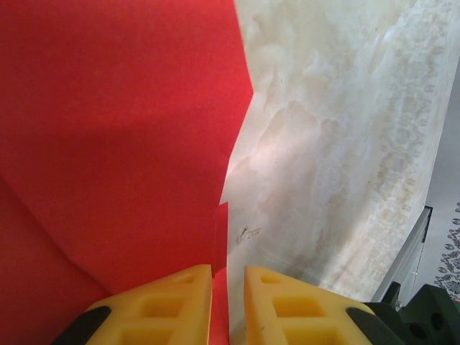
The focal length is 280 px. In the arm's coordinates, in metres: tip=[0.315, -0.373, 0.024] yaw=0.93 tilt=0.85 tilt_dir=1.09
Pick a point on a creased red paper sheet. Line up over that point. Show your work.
Creased red paper sheet: pixel (115, 144)
Going straight down, the gripper lands at: (215, 270)
Error right in the image ~ -0.029 m
Error up in the image ~ 0.049 m
Image right, in the arm's axes = (cos(yaw), sin(yaw)) = (cos(0.93), sin(0.93)) = (0.598, 0.802)
Image up, in the arm's axes = (-sin(yaw), cos(yaw)) = (-0.802, 0.598)
Move = error right * image right + error up * image up = -0.029 * (0.598, 0.802) + 0.049 * (-0.802, 0.598) = (-0.057, 0.006) m
Goal = tip + move = (0.315, -0.373) + (-0.057, 0.006) = (0.258, -0.367) m
Length of the move = sqrt((-0.057)**2 + 0.006**2) = 0.057 m
Already lined up (within 0.02 m)? 0.057 >= 0.02, so no
